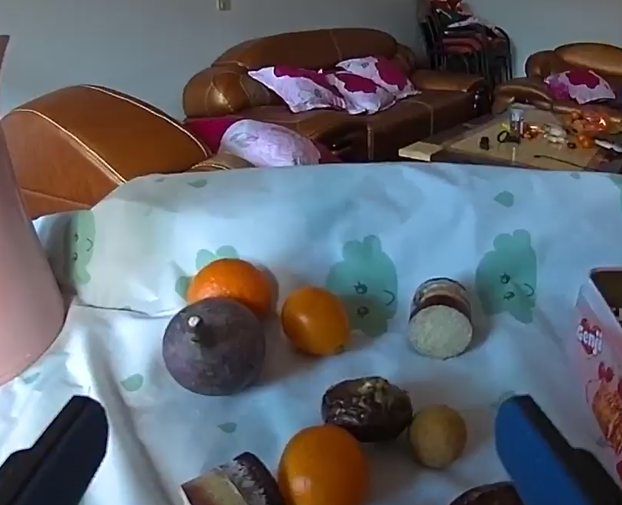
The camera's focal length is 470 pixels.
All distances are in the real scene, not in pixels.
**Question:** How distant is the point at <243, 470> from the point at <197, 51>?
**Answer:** 276.8 centimetres

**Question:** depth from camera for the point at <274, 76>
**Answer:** 239.5 centimetres

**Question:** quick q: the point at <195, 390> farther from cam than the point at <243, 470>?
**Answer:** Yep

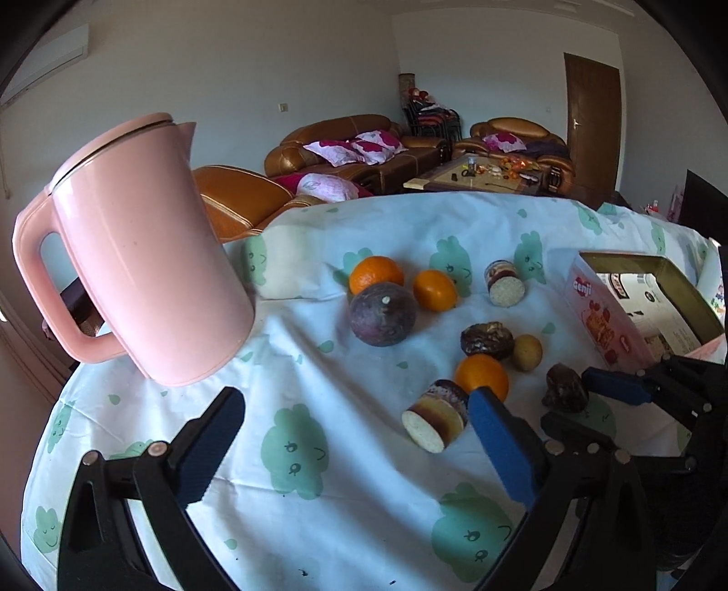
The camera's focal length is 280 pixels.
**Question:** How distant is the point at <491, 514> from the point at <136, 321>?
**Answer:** 27.2 centimetres

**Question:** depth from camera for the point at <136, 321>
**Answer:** 16.8 centimetres

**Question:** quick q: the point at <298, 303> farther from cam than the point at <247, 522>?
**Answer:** Yep

